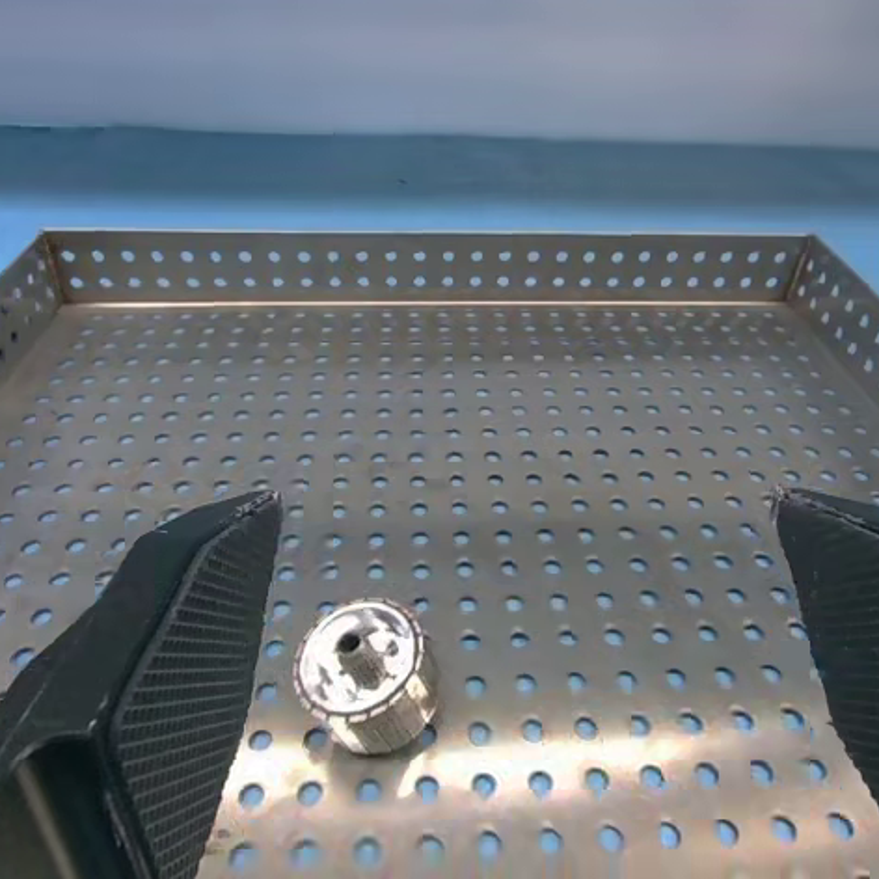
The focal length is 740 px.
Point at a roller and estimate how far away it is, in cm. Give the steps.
Pixel: (364, 676)
Edge pixels: (328, 615), (413, 742)
Span in pixels = sqrt((413 - 328)**2 + (742 - 615)**2) = 153 px
Actual span ~ 4.2 cm
Depth = focal length * actual span / span in pixels = 740 * 4.2 / 153 = 20.3 cm
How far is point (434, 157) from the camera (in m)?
0.583
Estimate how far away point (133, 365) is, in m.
0.353
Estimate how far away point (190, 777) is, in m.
0.071
